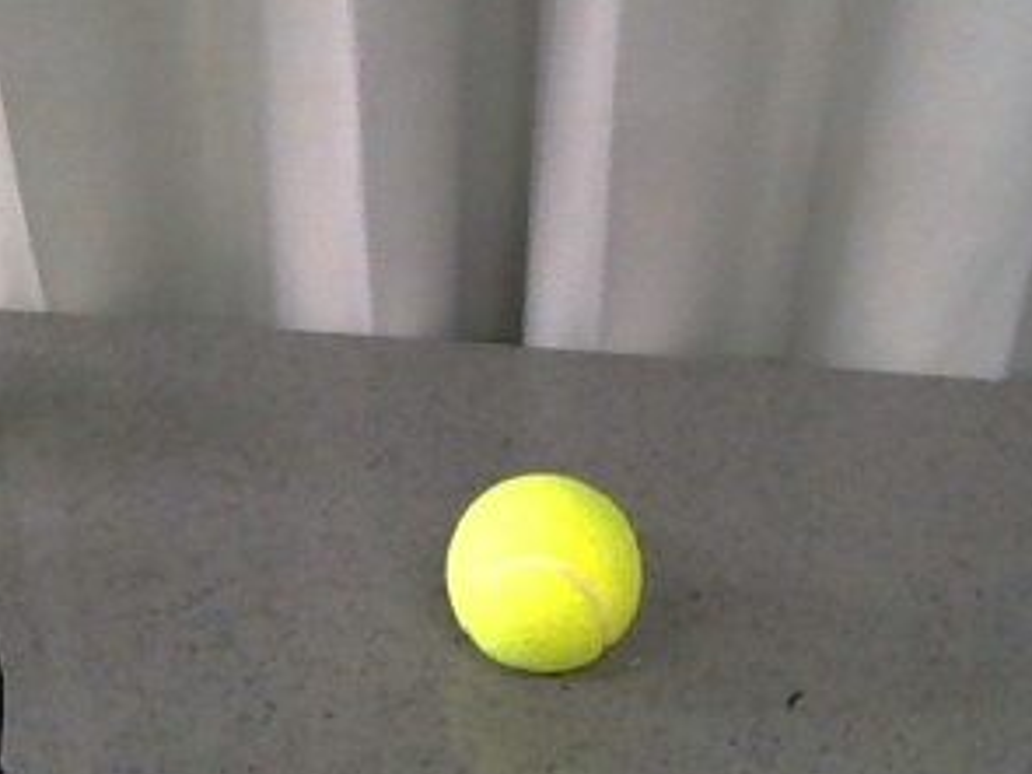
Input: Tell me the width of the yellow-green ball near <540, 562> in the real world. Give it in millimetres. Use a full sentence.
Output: The physical width of the yellow-green ball near <540, 562> comes out to 65 mm.
